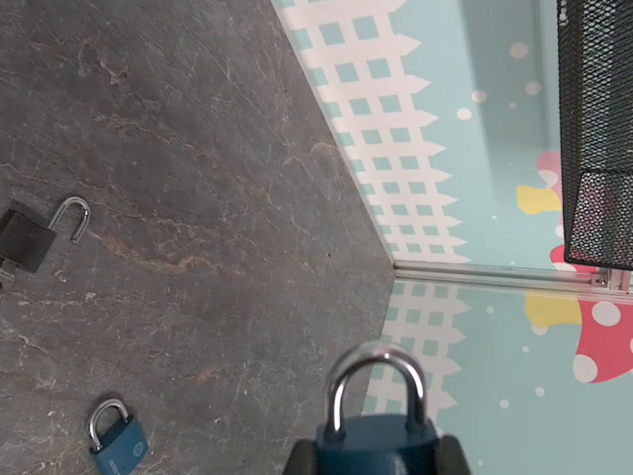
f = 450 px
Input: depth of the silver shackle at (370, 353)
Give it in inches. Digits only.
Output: 3.5
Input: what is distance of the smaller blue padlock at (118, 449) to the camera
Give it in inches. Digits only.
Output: 14.1
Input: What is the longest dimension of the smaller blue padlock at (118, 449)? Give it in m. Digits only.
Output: 0.057
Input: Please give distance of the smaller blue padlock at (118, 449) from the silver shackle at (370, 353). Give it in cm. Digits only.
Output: 36.5
